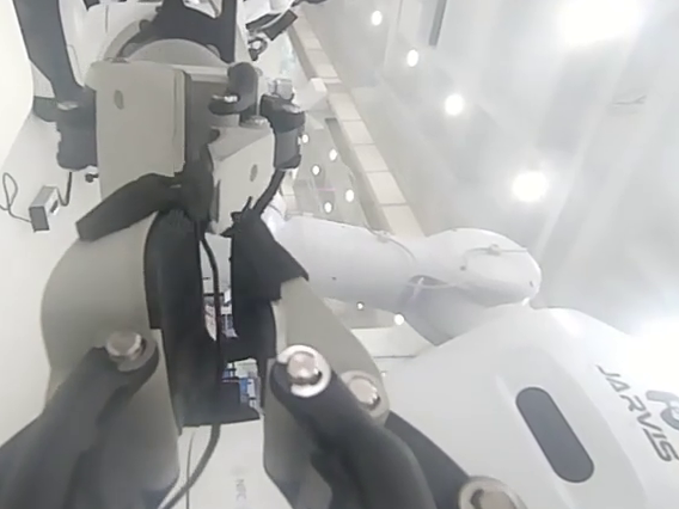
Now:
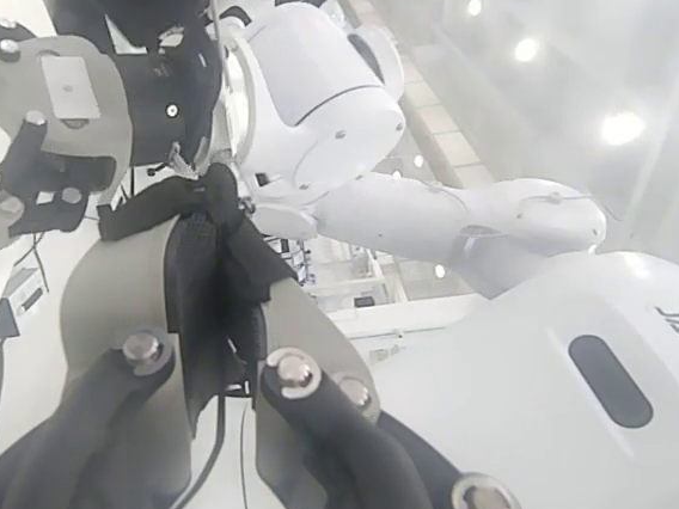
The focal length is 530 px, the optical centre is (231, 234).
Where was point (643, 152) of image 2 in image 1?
[547, 210]
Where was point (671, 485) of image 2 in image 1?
out of view
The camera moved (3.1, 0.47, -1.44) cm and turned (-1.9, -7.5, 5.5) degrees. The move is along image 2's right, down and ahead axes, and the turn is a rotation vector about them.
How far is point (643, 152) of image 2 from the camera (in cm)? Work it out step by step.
Same point in image 1: (547, 210)
Lens distortion: small
Corrected for the turn = (547, 210) rotated by (1.9, 7.5, -5.5) degrees = (646, 153)
Shift in x = 646 - 643 = 3 px, too small to triangulate
Depth by eye ≈ 438.1 cm
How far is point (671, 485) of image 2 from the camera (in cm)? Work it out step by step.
Same point in image 1: out of view, so can't triangulate
Depth by eye ≈ 30.6 cm
